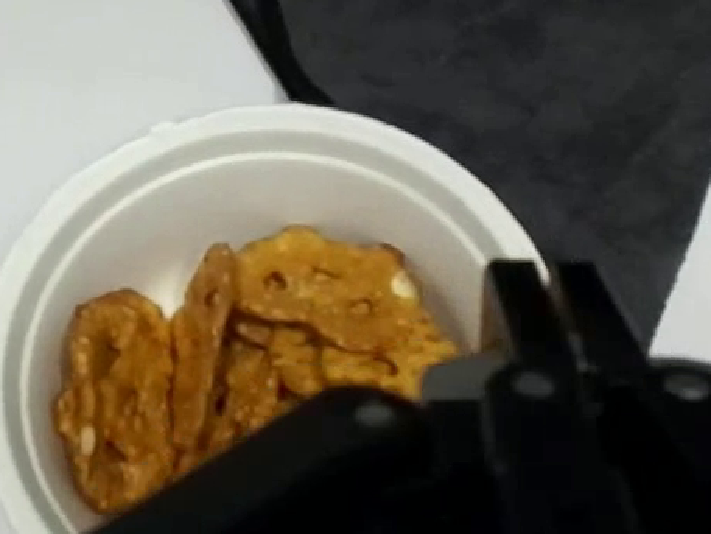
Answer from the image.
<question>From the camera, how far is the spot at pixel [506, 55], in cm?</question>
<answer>Approximately 40.7 centimetres.</answer>
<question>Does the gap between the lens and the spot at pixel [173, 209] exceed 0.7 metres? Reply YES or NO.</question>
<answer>NO.</answer>
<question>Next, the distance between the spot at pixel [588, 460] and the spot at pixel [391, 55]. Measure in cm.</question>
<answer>Approximately 31.1 centimetres.</answer>
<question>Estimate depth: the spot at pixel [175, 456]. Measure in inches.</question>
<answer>Approximately 12.7 inches.</answer>
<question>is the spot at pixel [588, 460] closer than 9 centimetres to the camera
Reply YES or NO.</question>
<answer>NO.</answer>
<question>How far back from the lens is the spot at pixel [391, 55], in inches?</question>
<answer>Approximately 15.9 inches.</answer>
